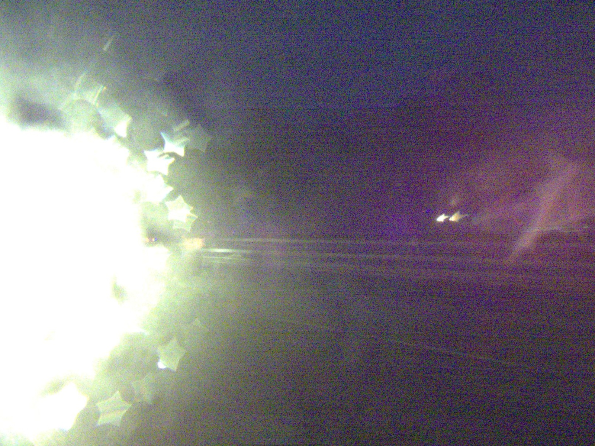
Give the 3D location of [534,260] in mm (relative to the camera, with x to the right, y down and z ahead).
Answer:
(6535, 1006, 10457)

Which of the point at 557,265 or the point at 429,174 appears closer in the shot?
the point at 557,265

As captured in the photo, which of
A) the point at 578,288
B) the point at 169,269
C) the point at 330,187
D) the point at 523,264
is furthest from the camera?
the point at 330,187

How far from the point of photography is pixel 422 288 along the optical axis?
10.5m

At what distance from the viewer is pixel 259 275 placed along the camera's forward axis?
14.2 metres

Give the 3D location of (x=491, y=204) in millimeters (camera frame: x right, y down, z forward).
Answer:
(17684, -1646, 34511)

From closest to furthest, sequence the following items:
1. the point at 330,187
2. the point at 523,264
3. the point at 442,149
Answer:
the point at 523,264
the point at 442,149
the point at 330,187

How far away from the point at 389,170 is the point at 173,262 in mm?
30565

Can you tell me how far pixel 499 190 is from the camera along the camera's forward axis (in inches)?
1337

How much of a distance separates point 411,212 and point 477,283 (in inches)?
1442

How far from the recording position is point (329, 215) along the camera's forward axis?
39.2 metres

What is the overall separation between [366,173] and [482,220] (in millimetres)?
16250

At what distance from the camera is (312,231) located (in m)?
42.2

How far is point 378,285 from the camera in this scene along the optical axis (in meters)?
11.3

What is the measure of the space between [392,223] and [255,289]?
1531cm

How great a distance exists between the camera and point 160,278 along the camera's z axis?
14634mm

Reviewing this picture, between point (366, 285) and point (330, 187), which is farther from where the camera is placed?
point (330, 187)

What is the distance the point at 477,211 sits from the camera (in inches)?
1412

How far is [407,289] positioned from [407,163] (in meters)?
36.5

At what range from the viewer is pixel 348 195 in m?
37.0

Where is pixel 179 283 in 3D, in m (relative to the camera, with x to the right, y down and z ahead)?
(-4.04, 2.02, 12.60)

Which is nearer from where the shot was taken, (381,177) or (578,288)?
(578,288)

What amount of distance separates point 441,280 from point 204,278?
873 centimetres
